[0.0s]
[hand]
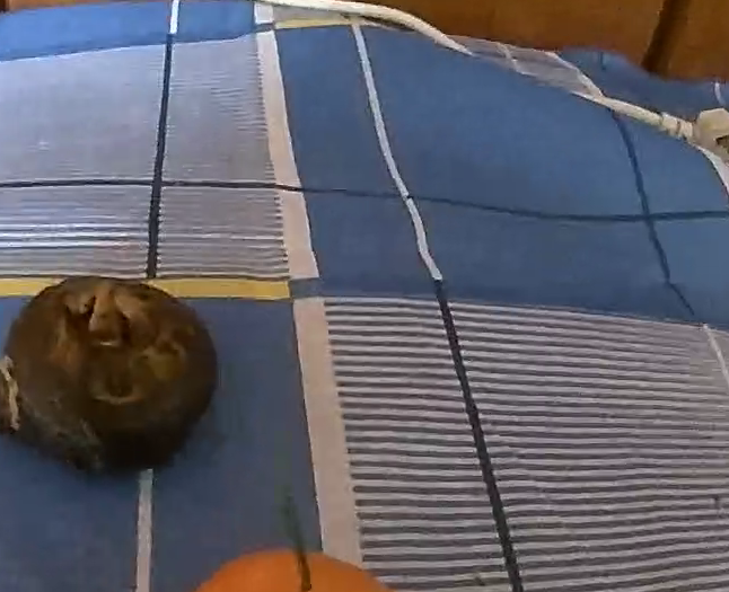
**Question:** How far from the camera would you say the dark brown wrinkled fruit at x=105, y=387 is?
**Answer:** 12.5 cm.

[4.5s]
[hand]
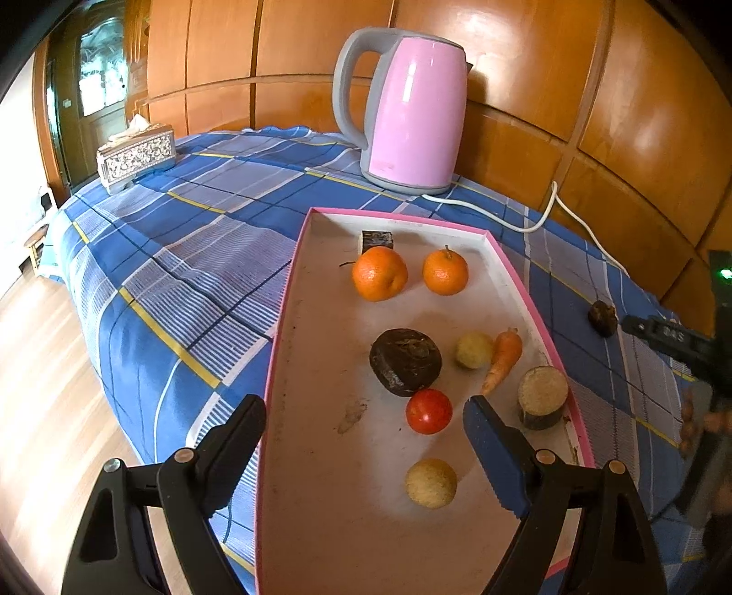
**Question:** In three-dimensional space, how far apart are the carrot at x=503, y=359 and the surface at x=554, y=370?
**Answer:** 3.9 cm.

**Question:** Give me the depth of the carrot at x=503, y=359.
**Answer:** 17.7 cm.

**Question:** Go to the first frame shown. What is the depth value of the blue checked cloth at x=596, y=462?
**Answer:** 16.3 cm.

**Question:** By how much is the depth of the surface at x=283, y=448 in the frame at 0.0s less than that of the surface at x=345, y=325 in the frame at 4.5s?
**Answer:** 5.0 cm.

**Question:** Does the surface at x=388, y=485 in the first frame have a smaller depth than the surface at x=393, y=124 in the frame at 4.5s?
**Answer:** Yes.

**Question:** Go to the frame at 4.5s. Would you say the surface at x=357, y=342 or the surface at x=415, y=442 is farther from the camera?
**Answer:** The surface at x=357, y=342.

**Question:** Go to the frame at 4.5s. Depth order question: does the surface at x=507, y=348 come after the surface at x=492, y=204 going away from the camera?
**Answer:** No.

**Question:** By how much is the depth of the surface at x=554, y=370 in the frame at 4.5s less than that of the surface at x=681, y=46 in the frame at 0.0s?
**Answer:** 26.1 cm.

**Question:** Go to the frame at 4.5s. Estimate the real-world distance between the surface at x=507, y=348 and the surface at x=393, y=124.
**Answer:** 30.7 cm.

